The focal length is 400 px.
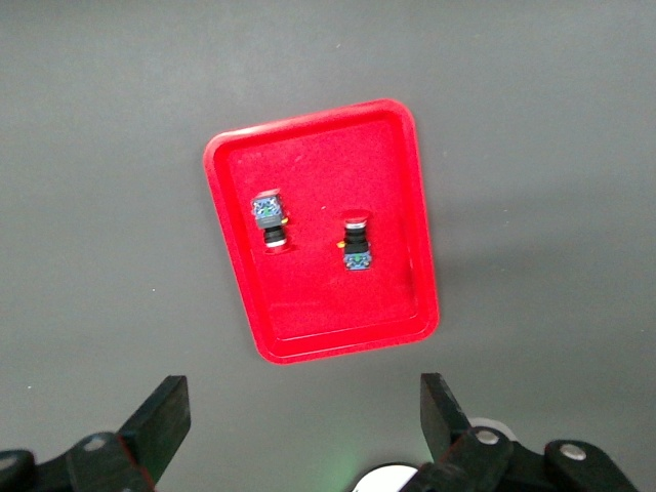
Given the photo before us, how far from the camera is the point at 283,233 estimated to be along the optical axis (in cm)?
53.0

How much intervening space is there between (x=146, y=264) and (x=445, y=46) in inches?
19.42

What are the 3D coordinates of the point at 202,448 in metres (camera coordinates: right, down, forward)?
(-0.217, 0.334, 0.665)

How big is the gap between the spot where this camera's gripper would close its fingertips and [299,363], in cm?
46.6

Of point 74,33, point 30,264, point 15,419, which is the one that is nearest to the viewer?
point 74,33

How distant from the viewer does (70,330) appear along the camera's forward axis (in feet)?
1.96

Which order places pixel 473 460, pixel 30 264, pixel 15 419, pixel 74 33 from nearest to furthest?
pixel 473 460
pixel 74 33
pixel 30 264
pixel 15 419

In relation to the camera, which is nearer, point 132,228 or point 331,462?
point 132,228

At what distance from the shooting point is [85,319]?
59.3 centimetres

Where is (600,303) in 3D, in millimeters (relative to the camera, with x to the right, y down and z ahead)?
(399, 79, 584)

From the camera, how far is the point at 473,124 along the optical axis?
0.51 m

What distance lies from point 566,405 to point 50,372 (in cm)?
82.5

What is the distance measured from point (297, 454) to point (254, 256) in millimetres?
357

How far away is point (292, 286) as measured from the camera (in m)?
0.58

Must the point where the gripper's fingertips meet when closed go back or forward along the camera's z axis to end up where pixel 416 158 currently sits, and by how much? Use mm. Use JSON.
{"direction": "forward", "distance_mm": 334}

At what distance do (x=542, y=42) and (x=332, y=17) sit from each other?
10.13 inches

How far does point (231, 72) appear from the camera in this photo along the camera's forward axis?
49.0 centimetres

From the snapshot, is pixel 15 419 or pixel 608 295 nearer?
pixel 608 295

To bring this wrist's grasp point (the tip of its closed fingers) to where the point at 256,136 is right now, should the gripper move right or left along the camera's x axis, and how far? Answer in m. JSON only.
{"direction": "left", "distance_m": 0.083}

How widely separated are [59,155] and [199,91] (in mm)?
208

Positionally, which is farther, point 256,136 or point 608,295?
point 608,295

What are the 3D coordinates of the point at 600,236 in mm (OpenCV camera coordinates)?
(378, -20, 553)

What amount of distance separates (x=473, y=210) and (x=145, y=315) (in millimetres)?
498

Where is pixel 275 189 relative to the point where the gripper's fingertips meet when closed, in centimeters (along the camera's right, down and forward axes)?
(-6.5, -14.4, 36.9)

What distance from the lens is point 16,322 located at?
0.59 metres

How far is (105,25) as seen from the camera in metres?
0.47

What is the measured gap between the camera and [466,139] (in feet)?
1.69
